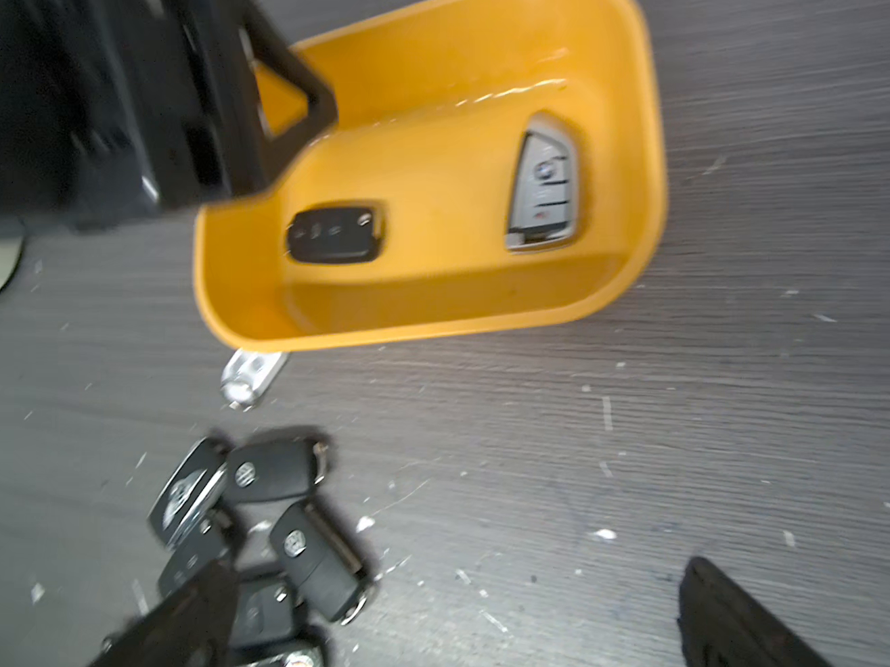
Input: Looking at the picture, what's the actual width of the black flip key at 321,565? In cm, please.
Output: Around 4.0 centimetres across.
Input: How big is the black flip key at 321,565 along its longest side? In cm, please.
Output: Looks like 6.8 centimetres.
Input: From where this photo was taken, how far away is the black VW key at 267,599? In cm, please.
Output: It's roughly 27.0 centimetres from the lens.
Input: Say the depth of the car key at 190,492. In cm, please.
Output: Approximately 29.9 centimetres.
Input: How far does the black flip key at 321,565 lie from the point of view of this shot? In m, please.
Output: It's about 0.262 metres away.
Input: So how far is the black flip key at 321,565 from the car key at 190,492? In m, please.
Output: That's roughly 0.108 metres.
